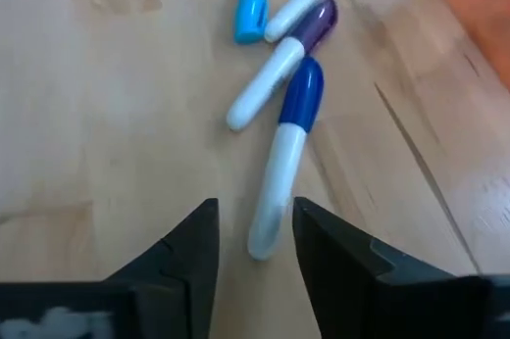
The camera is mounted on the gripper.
<question>In screen terms, is the purple-capped marker at (x=319, y=21) up or down from the blue-capped marker at (x=304, y=94)?</question>
<answer>Up</answer>
<question>In what sideways direction, relative to this photo, does the purple-capped marker at (x=319, y=21) have to be moved to line up with the gripper?</question>
<answer>Left</answer>
<question>Tell me if the blue-capped marker at (x=304, y=94) is on the left or right side of the fingertips as seen in the image.</question>
<answer>Right</answer>
